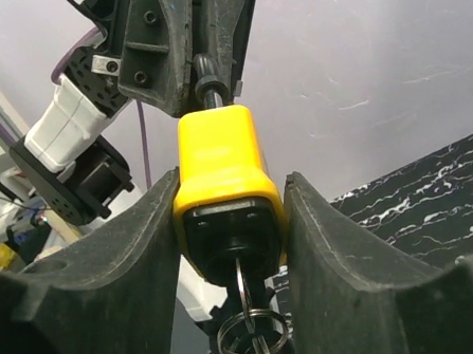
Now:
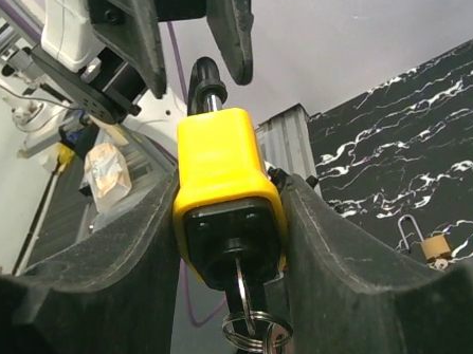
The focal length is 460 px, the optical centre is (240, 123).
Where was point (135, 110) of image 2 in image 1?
[105, 212]
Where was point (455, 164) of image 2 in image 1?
hidden
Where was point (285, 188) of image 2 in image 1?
moved
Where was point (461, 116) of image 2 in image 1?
[410, 232]
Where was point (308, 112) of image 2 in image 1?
hidden
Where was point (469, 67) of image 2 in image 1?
[414, 186]
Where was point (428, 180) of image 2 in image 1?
hidden
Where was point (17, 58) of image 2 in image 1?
out of view
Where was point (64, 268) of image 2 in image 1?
on the gripper
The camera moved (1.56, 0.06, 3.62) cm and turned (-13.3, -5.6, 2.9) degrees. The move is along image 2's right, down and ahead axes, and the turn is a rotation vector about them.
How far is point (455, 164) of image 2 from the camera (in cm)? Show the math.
Match in image 1: hidden, so can't triangulate
Depth by eye ≈ 63.7 cm
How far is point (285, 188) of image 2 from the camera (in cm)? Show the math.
Match in image 1: it moved, so can't triangulate
Depth by eye ≈ 13.4 cm
